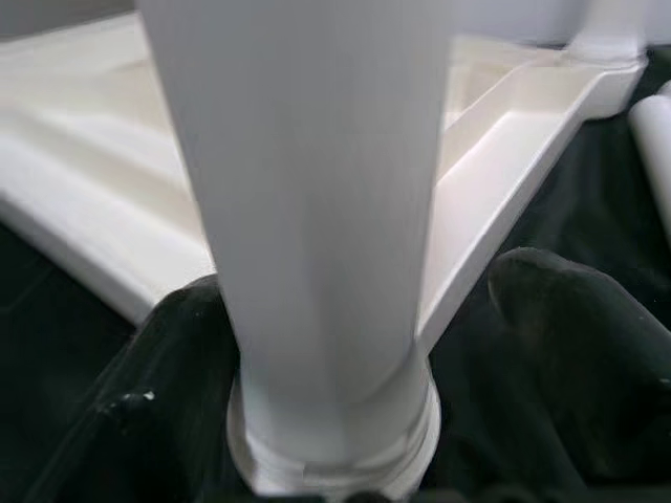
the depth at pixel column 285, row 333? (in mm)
Around 70mm
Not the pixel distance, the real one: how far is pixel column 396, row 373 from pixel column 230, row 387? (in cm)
Around 3.1cm
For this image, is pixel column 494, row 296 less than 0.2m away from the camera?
Yes
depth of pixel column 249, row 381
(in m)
Around 0.080m
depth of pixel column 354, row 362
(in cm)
Around 7.2cm
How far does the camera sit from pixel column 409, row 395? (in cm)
Around 8.4cm
